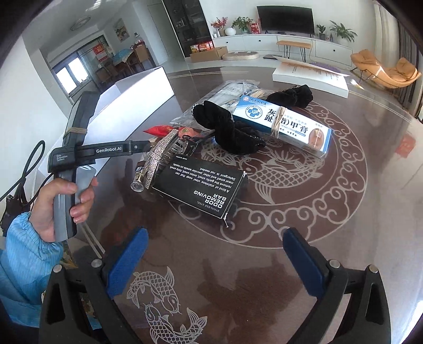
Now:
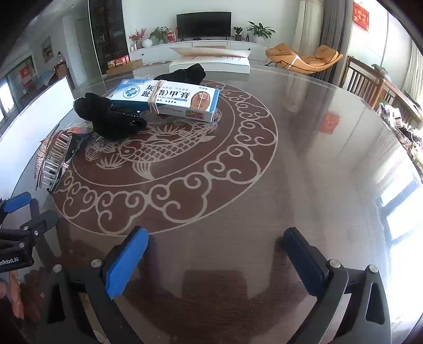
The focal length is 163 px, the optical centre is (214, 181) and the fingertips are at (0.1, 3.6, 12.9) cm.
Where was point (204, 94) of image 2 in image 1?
[320, 132]
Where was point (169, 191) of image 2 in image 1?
[285, 217]
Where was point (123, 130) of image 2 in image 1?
[246, 148]
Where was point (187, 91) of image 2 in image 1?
[305, 125]
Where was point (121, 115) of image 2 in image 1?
[247, 136]
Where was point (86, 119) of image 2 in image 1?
[205, 127]
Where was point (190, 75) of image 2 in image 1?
[299, 97]
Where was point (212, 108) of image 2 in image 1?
[325, 148]
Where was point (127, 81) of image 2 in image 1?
[247, 97]
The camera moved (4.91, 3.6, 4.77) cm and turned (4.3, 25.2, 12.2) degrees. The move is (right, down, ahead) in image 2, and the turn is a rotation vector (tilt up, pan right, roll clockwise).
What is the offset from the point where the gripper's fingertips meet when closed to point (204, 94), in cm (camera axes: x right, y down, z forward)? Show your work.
Match in image 1: (320, 132)
Lens distortion: noticeable, but triangulation still works here
Corrected for the turn = (320, 132) rotated by (-4.3, -25.2, -12.2) degrees = (227, 140)
Parallax in y = 140 - 94 = 46 px
Pixels from centre = 140 - 181 = -41 px
Depth = (focal length × move down - pixels from centre × move ahead) / parallax = (163 × 3.6 - (-41) × 4.77) / 46 = (586.8 - (-195.57)) / 46 = 782.37 / 46 = 17.0 cm
Right of the camera ≈ -1.1 cm
Down from the camera ≈ -10.2 cm
From the fingertips = (right, down, depth) - fingertips = (-1.1, -10.2, 17.0) - (0.1, 3.6, 12.9) = (-1.2, -13.8, 4.1) cm
Between the fingers? no
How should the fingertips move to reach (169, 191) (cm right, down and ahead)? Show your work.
Match in image 1: (285, 217)
Lens distortion: too large to triangulate
Depth ≈ 13.8 cm
Right of the camera = (x - centre x) × depth / focal length = (169 - 214) × 13.8 / 163 = -3.8 cm
Down from the camera = (y - centre y) × depth / focal length = (191 - 181) × 13.8 / 163 = 0.8 cm
From the fingertips = (right, down, depth) - fingertips = (-3.8, 0.8, 13.8) - (0.1, 3.6, 12.9) = (-3.9, -2.8, 0.9) cm
Between the fingers? no
